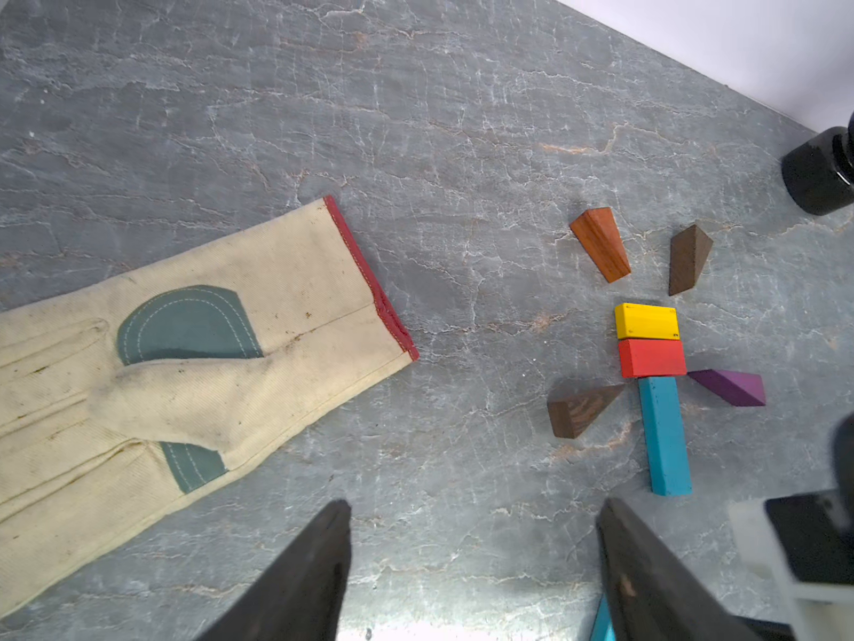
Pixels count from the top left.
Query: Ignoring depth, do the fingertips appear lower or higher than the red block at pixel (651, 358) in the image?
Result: Lower
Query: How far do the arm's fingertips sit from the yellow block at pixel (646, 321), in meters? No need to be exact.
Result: 0.28
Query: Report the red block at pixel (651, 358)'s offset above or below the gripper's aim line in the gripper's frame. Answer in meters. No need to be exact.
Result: down: 0.09
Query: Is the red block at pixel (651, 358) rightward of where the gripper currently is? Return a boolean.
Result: True
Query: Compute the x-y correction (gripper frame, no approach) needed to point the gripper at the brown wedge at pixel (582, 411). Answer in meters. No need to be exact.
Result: right: 0.09, down: 0.09
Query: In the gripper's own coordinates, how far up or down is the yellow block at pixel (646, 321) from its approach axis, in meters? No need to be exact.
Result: down: 0.06
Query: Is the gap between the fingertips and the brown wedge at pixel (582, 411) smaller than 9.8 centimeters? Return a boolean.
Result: False
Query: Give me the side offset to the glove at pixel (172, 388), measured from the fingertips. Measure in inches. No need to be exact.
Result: left: 7
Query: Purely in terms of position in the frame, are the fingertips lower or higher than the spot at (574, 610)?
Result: Higher
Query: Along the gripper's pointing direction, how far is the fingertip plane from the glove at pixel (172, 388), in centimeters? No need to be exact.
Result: 10
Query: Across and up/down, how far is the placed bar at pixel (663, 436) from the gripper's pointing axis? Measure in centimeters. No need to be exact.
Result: right: 16, down: 13
